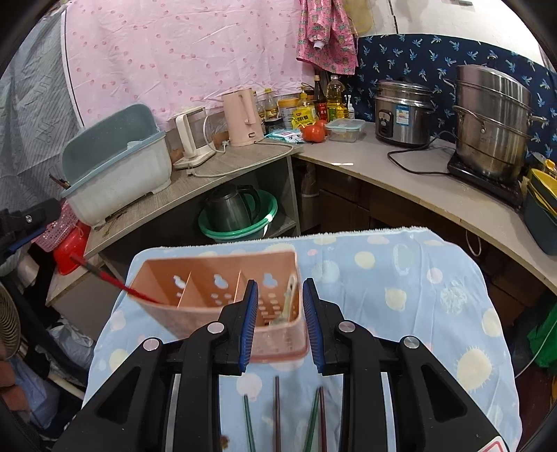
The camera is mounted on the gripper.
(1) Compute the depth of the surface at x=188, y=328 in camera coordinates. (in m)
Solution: 0.206 m or so.
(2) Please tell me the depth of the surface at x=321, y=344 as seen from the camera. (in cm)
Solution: 7.2 cm, roughly.
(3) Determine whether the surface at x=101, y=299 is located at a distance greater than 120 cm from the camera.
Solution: no
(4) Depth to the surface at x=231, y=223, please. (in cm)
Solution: It's roughly 85.6 cm from the lens.
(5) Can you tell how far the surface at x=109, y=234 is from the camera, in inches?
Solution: Around 18.9 in.
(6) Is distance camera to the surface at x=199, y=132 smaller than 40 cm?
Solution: no
